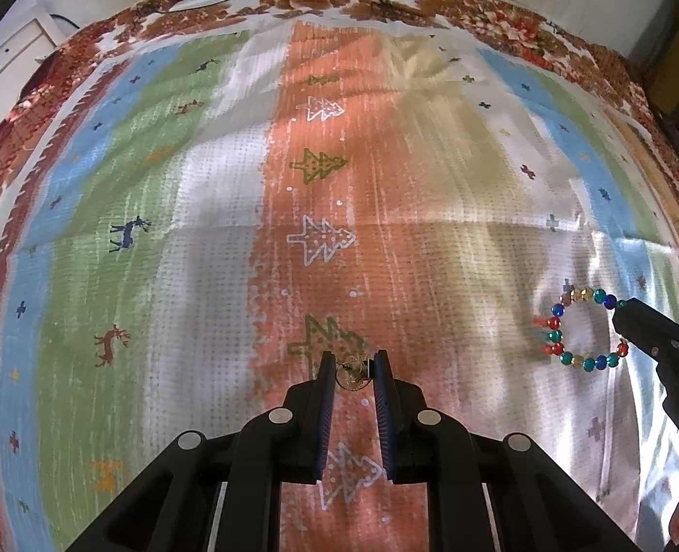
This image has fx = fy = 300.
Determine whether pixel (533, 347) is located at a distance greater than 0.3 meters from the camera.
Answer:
No.
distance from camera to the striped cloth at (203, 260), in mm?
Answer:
172
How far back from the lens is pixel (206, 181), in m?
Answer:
0.198
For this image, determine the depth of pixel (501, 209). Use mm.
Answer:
203
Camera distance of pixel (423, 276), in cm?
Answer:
17.9
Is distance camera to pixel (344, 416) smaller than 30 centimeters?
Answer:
Yes.
